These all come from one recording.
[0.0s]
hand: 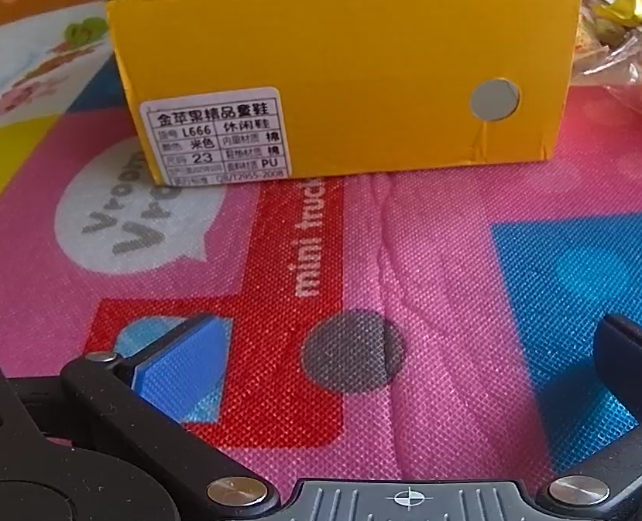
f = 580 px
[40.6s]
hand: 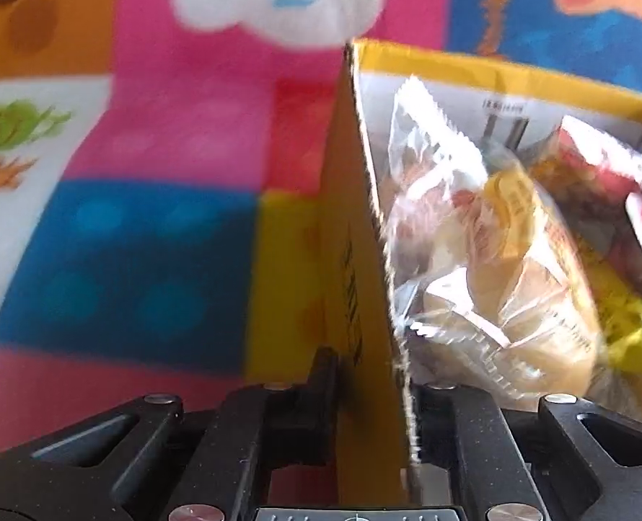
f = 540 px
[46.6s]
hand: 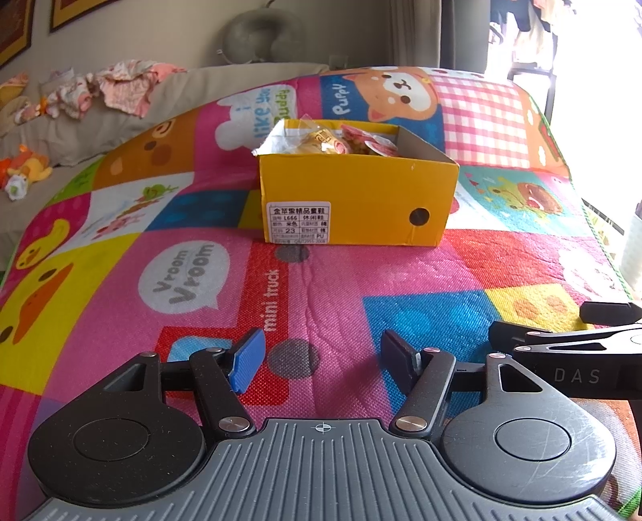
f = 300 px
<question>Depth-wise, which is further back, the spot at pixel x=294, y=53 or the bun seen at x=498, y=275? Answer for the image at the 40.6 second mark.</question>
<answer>The spot at pixel x=294, y=53 is deeper.</answer>
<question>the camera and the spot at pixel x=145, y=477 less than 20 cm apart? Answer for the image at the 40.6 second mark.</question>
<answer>Yes</answer>
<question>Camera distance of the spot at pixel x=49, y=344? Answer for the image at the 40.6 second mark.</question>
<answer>Around 17.4 cm.</answer>
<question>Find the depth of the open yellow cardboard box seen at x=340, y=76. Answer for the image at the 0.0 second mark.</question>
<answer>Looks like 18.2 cm.</answer>
